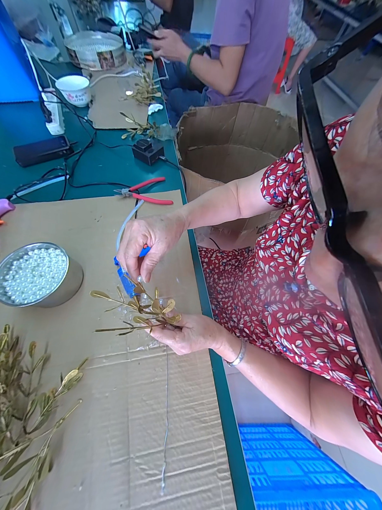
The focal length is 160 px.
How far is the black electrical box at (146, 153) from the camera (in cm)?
53.1
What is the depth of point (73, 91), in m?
0.633
